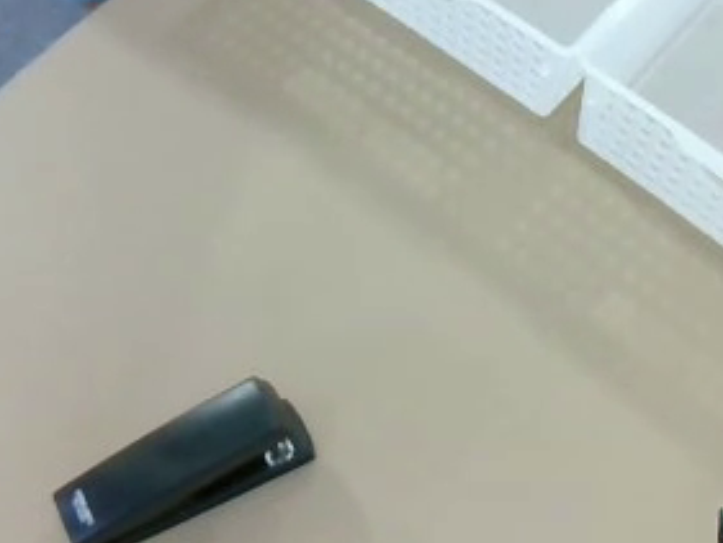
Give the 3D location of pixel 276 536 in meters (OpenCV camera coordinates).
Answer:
(-0.040, 0.124, 0.426)

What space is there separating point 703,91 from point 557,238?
14.2 centimetres

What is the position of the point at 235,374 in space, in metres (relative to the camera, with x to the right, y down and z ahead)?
(-0.063, 0.051, 0.462)

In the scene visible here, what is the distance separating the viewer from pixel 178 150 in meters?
0.52

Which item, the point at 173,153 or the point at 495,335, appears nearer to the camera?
the point at 495,335

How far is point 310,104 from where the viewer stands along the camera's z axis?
530mm

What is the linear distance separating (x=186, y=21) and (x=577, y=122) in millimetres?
244

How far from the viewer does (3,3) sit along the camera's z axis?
1.79m

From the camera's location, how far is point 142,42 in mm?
553

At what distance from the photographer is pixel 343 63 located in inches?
21.39

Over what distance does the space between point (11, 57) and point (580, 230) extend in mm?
1529

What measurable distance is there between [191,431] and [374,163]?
0.628 ft

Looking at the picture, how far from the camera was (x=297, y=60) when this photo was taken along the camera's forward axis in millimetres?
545

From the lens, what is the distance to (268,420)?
39.1 centimetres

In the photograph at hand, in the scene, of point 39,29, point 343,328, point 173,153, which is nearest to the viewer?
point 343,328

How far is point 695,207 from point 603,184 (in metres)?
0.06

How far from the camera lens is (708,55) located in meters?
0.55

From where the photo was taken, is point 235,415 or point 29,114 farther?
point 29,114

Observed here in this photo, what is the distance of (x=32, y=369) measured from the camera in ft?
1.52

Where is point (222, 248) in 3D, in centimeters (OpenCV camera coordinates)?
(-7.3, -1.2, 49.1)

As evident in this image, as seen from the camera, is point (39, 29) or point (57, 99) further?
point (39, 29)

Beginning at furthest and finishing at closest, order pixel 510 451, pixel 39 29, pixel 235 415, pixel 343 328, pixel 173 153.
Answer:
1. pixel 39 29
2. pixel 173 153
3. pixel 343 328
4. pixel 510 451
5. pixel 235 415

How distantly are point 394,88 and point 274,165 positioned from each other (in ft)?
0.28
